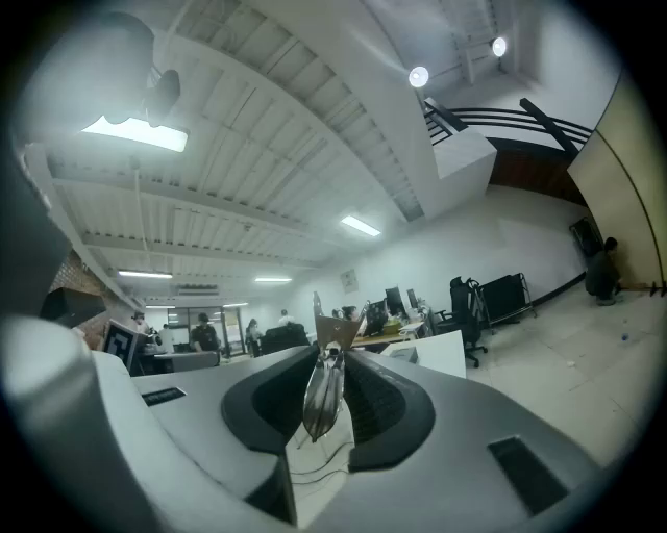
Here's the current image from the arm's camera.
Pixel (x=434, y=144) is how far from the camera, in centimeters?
223.0
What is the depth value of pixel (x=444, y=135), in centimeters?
214.1
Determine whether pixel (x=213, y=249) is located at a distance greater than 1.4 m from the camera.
yes
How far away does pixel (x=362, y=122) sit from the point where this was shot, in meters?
1.559
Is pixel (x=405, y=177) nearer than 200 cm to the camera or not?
no
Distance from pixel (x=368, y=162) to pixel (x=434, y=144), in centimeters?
148.5
